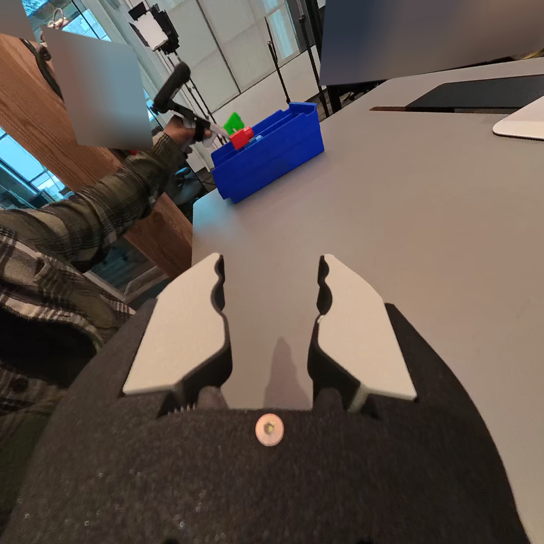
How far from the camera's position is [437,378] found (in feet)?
0.21

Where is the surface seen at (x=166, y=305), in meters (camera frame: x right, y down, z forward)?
(-0.040, 0.013, 0.087)

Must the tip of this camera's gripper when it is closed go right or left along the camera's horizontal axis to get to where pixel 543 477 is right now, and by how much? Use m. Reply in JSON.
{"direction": "right", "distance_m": 0.148}

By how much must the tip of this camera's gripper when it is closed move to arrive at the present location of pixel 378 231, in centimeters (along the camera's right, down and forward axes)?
(14.3, -4.4, 16.1)

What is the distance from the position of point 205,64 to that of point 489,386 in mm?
5335

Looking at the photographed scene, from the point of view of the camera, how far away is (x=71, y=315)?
26.7 centimetres

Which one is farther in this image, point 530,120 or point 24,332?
point 530,120

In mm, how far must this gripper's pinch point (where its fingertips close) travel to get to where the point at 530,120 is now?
434

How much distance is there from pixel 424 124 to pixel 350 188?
0.682 feet

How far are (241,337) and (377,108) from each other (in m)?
0.69

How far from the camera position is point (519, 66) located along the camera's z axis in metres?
0.42

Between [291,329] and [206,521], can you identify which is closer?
[206,521]

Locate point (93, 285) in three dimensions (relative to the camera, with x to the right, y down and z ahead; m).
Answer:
(-0.278, 0.021, 0.356)

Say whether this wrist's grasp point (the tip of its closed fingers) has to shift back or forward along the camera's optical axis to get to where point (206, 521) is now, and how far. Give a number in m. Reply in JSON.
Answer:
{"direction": "back", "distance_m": 0.106}

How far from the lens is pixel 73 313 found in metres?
0.28

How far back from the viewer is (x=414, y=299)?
8.74 inches

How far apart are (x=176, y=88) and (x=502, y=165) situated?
640 millimetres

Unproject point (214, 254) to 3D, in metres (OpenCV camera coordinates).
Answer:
(-0.031, -0.009, 0.122)

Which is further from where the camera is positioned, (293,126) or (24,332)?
(293,126)

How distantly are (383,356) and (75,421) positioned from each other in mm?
82

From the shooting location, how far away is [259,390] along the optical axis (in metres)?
0.23

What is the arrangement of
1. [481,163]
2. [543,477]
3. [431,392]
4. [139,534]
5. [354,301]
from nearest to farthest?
[139,534] → [431,392] → [354,301] → [543,477] → [481,163]

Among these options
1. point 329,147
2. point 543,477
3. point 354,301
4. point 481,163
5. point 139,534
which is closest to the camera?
point 139,534

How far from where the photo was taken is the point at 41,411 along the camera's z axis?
0.676ft

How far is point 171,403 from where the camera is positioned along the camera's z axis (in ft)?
0.20

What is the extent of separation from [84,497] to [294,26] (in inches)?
93.12

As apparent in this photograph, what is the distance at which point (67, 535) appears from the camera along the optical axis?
3.6cm
